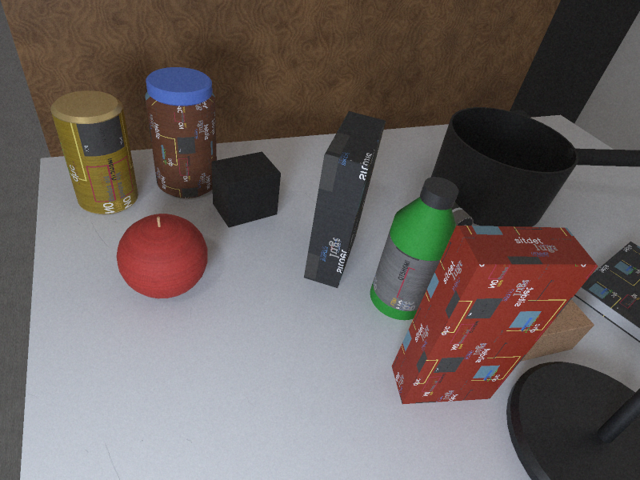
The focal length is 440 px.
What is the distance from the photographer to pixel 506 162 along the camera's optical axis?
0.684 m

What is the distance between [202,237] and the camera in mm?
417

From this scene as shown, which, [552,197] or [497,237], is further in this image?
[552,197]

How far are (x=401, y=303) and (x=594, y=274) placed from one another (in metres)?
0.262

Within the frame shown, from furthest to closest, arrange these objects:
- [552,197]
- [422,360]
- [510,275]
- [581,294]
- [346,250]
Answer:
1. [552,197]
2. [581,294]
3. [346,250]
4. [422,360]
5. [510,275]

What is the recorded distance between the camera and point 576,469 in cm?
34.0

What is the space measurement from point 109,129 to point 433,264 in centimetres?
34.4

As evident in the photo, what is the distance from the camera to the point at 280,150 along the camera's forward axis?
65.6 cm

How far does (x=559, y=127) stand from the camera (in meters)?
0.860

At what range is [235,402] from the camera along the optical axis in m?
0.360

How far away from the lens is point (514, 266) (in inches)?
10.52

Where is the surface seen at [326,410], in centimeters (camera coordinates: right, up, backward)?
(0.6, -14.3, -36.5)

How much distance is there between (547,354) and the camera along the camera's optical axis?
17.30 inches

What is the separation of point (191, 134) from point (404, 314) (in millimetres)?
300

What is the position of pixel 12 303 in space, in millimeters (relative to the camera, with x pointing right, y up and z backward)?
(-862, -178, -1223)

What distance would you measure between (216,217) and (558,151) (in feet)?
1.564
